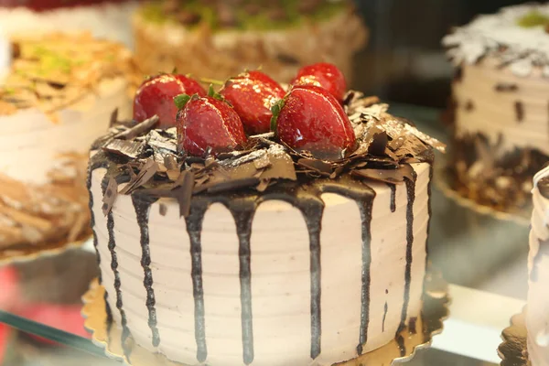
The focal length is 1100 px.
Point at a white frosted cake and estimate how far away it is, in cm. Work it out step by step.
Location: (263, 231)
Endpoints: (96, 239), (428, 220)
Size in pixels = sqrt((428 - 96)^2 + (239 - 220)^2) = 333 px
Physical size ≈ 17.4 cm
Depth = focal length * physical size / size in pixels = 1100 * 17.4 / 333 = 57.5 cm
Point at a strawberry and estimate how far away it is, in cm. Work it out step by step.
Location: (314, 123)
Endpoints: (281, 102), (353, 148)
Size in pixels = sqrt((353 - 281)^2 + (148 - 102)^2) = 85 px
Physical size ≈ 4.6 cm
Depth = focal length * physical size / size in pixels = 1100 * 4.6 / 85 = 59.5 cm
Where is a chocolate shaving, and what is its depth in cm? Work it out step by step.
Location: (138, 129)
Endpoints: (115, 137), (159, 118)
Size in pixels = sqrt((159 - 115)^2 + (137 - 118)^2) = 48 px
Physical size ≈ 2.7 cm
Depth = focal length * physical size / size in pixels = 1100 * 2.7 / 48 = 61.9 cm
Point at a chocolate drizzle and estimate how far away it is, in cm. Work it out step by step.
Location: (116, 274)
Endpoints: (103, 177), (127, 357)
Size in pixels = sqrt((127 - 103)^2 + (357 - 177)^2) = 182 px
Physical size ≈ 10.3 cm
Depth = focal length * physical size / size in pixels = 1100 * 10.3 / 182 = 62.3 cm
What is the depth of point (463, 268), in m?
0.710
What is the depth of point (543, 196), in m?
0.558
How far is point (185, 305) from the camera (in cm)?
58.0
